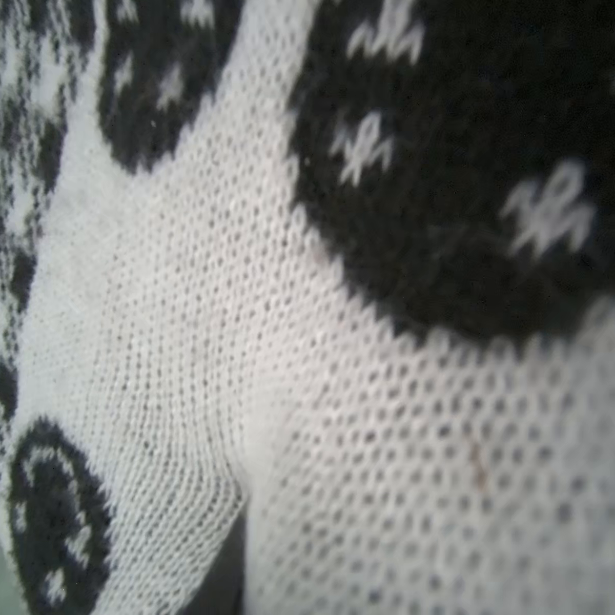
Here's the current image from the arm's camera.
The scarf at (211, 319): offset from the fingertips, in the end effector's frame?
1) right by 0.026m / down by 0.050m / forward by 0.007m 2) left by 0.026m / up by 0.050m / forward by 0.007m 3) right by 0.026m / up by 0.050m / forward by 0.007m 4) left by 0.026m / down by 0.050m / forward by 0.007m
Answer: 2
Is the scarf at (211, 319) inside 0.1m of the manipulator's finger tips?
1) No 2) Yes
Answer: 2
